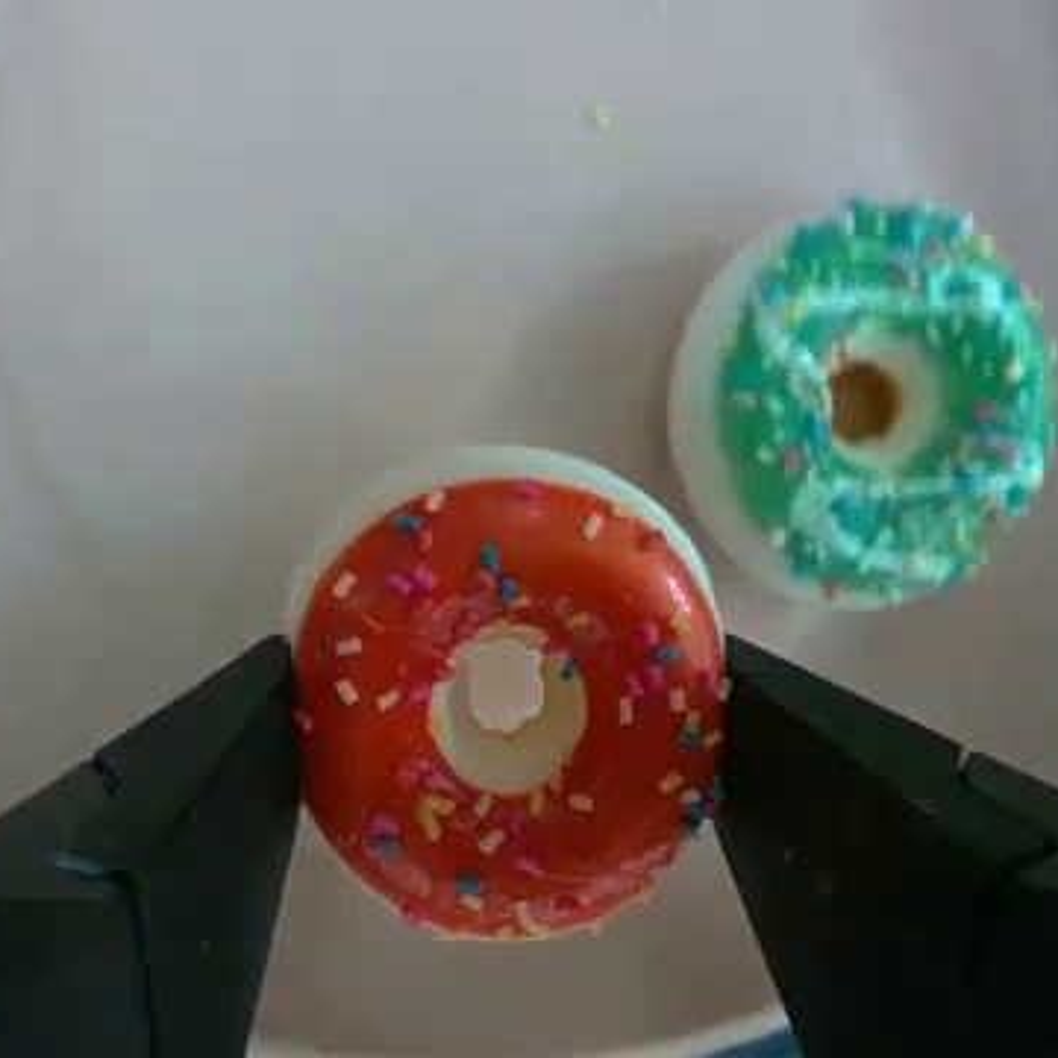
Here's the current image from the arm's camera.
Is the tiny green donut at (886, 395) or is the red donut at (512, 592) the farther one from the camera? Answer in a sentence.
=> The tiny green donut is more distant.
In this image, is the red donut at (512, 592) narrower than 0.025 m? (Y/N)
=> N
